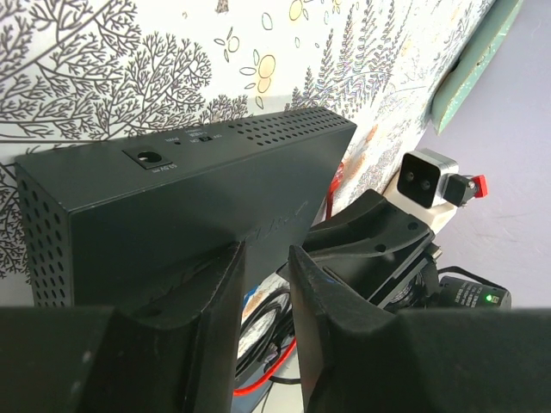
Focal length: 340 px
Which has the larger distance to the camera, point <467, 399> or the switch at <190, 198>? switch at <190, 198>
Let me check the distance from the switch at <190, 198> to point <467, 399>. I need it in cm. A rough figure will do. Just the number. 8
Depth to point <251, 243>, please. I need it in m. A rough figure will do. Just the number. 0.16
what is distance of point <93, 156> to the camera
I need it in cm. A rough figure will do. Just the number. 9
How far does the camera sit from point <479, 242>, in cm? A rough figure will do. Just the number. 64
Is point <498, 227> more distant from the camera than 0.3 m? yes
